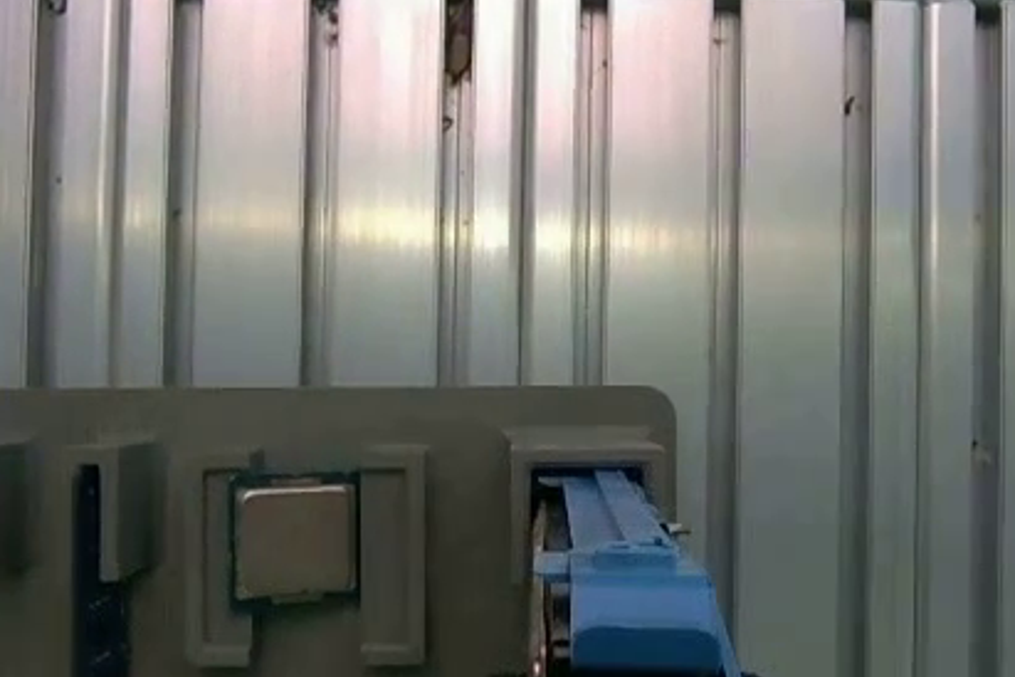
Operator: Quick check: width of the small silver chip, in cm? Answer in JSON.
Robot: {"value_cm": 3.2}
